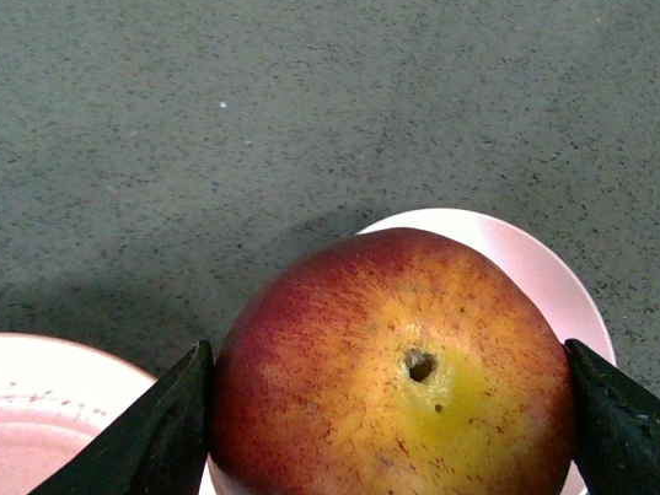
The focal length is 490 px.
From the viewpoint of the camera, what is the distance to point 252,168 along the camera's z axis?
0.246 metres

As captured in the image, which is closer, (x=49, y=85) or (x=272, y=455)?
(x=272, y=455)

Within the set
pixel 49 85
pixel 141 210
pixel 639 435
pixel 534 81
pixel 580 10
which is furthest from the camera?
pixel 580 10

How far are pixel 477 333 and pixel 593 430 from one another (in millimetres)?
27

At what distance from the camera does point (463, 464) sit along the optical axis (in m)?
0.076

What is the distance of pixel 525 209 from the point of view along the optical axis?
250 millimetres

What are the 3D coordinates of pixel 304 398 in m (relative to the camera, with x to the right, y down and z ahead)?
(-0.004, 0.024, 0.079)

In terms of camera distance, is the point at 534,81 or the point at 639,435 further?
the point at 534,81

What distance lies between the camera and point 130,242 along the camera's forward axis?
22.3 cm

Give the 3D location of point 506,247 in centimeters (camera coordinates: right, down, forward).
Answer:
(7.2, 0.0, 19.8)

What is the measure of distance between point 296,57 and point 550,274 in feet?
0.597

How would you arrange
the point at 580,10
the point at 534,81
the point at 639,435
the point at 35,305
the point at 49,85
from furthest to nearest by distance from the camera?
the point at 580,10 > the point at 534,81 > the point at 49,85 > the point at 35,305 > the point at 639,435

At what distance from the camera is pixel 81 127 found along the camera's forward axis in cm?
24.8

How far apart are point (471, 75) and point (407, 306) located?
241 millimetres

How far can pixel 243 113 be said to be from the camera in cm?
26.1

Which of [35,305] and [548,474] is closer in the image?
[548,474]

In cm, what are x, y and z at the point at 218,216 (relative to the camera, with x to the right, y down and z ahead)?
(-5.3, -1.4, 23.3)

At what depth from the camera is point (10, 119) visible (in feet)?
0.807

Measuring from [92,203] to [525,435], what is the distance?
21.4 centimetres

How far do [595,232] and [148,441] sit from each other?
242mm

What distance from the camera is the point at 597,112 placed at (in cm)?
28.4

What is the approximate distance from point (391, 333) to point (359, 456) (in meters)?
0.020

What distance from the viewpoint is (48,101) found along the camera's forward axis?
0.253m
